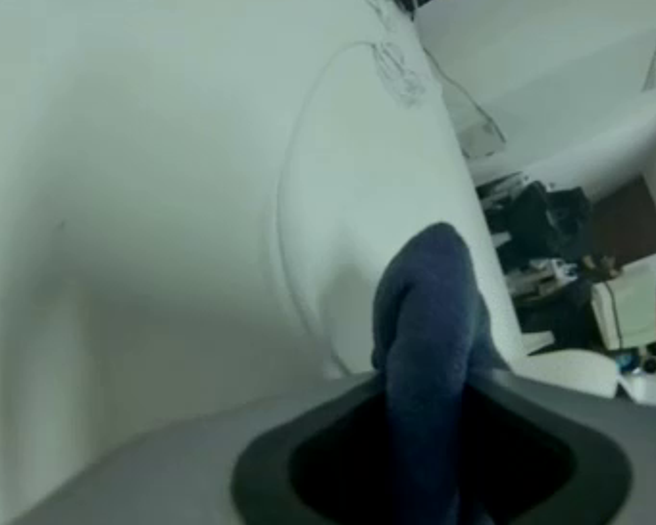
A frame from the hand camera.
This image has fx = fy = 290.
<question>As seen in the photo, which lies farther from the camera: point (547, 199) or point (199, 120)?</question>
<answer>point (547, 199)</answer>
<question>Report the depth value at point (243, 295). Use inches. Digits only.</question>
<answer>4.2</answer>
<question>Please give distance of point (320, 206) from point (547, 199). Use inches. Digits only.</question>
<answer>67.8</answer>
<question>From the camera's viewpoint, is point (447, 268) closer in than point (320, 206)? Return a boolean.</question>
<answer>True</answer>
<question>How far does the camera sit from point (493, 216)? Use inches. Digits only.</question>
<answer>67.5</answer>
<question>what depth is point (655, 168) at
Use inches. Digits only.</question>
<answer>77.7</answer>
